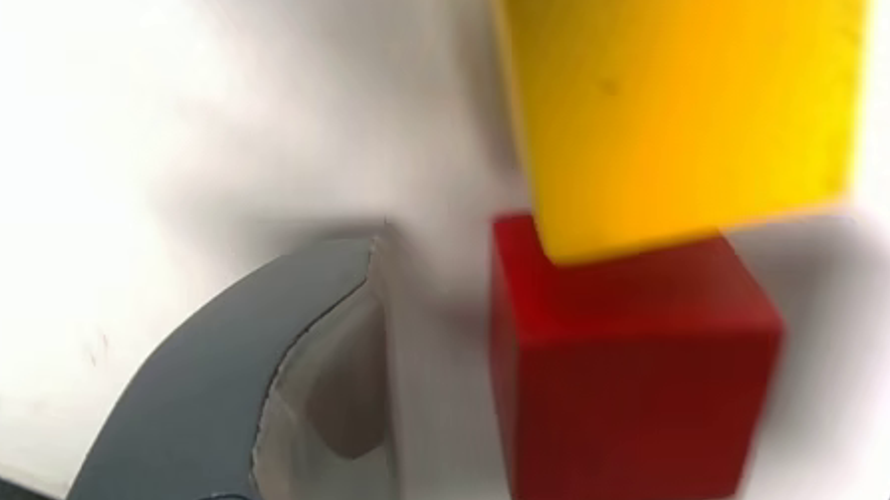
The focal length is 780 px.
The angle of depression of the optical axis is 58°.
